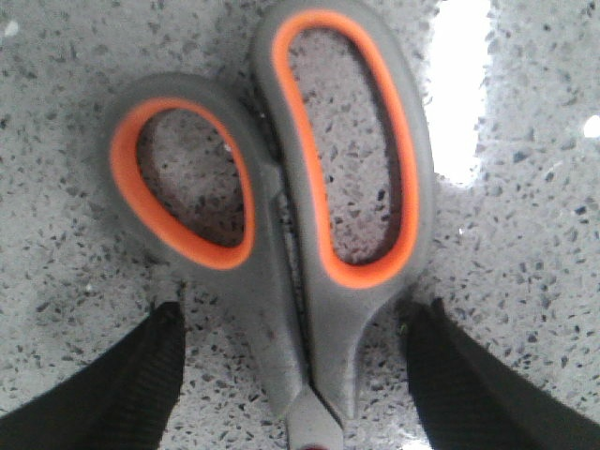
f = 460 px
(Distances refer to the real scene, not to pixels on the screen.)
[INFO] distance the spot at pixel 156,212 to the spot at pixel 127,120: 2.3 centimeters
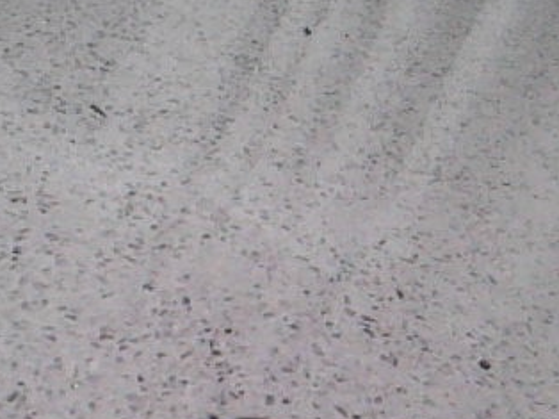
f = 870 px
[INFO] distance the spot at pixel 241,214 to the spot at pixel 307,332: 4.4 centimeters
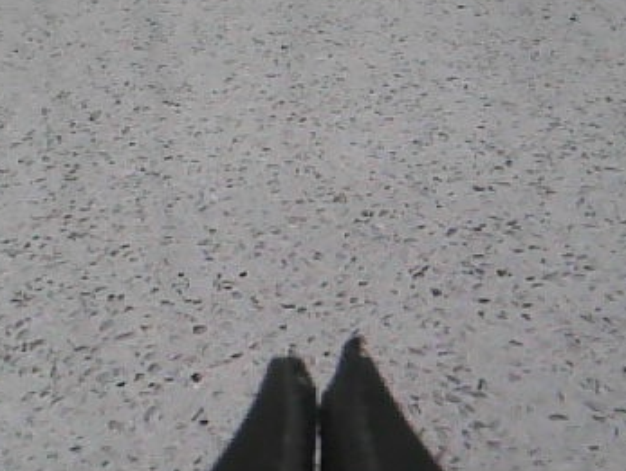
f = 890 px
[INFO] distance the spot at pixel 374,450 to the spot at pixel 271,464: 1.0 centimeters
